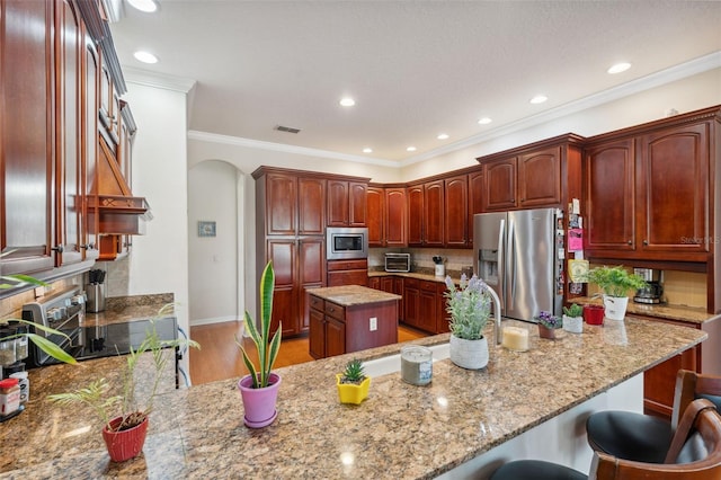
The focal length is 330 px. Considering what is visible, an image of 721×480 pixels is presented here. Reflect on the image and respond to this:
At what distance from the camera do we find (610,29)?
2.29 meters

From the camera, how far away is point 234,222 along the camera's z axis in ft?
18.9

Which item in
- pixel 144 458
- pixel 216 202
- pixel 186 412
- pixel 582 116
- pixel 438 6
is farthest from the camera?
pixel 216 202

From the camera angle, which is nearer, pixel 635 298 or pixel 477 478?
pixel 477 478

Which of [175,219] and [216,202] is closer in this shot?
[175,219]

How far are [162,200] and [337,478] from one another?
2.87 m

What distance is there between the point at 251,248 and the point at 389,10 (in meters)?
3.71

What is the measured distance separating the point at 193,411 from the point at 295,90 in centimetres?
293

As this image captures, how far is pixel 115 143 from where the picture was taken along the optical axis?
210 centimetres

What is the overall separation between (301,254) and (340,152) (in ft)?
6.38

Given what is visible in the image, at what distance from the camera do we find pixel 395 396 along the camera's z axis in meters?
1.15

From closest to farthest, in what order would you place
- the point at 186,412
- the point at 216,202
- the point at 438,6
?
the point at 186,412 < the point at 438,6 < the point at 216,202

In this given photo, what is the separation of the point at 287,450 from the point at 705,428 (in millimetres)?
1114

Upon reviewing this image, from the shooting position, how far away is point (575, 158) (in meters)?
3.19

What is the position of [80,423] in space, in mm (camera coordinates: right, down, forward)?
(-932, 609, 1098)

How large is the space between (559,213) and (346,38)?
7.89ft

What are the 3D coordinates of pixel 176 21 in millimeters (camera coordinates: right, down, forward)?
(-1220, -1443, 2184)

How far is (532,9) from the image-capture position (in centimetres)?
208

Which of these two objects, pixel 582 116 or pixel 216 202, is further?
pixel 216 202

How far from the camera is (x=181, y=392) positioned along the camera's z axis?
3.87 ft

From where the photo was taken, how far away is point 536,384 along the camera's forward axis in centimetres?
123

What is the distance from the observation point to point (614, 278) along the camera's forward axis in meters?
2.05

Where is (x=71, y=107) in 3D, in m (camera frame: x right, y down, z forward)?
(-1.00, -0.46, 1.14)
